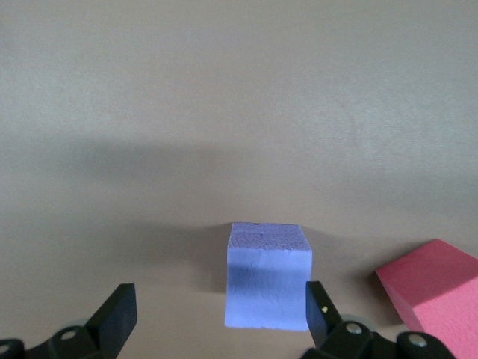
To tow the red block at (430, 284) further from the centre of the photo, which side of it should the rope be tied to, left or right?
right
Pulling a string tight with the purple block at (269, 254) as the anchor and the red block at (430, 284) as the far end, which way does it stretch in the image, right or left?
right
